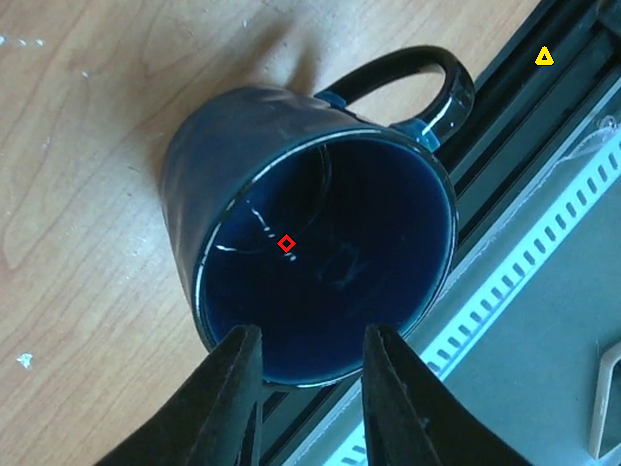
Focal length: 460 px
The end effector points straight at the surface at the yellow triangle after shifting 0.131m to the right and 0.030m up.
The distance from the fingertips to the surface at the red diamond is 0.122m.
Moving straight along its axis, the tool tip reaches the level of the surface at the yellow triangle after 0.193m.
